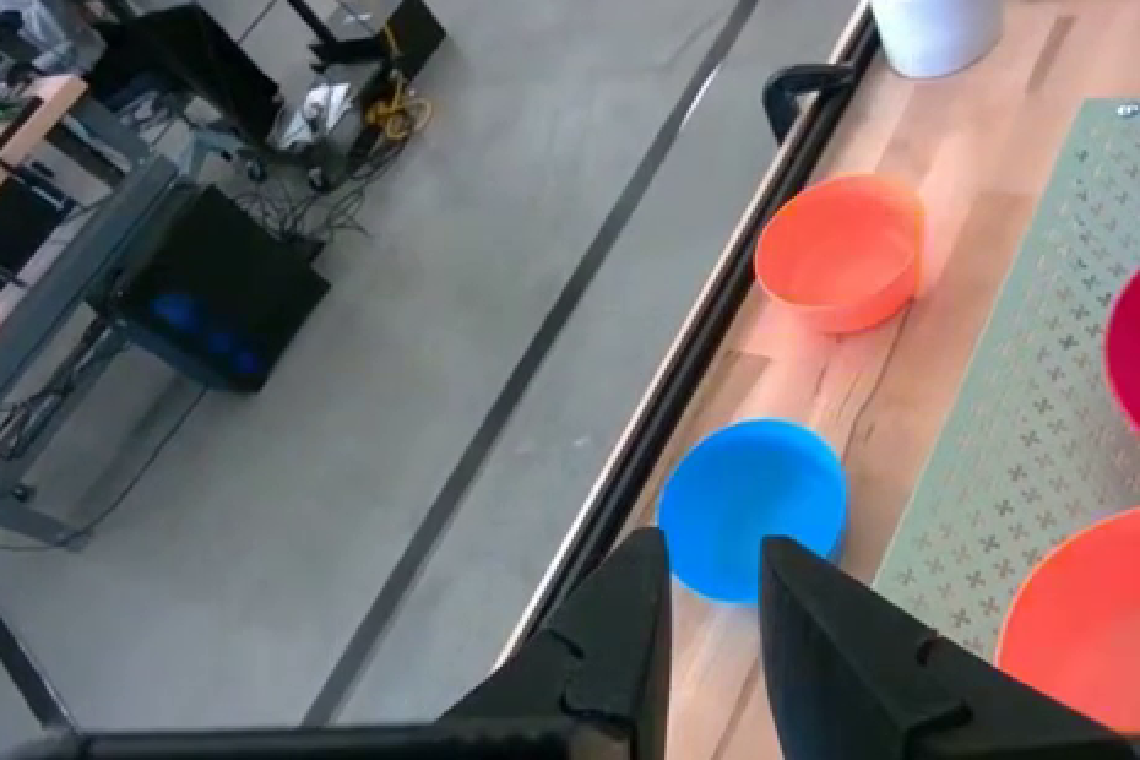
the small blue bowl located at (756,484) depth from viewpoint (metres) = 0.522
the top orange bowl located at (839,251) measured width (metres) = 0.115
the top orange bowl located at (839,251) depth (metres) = 0.593
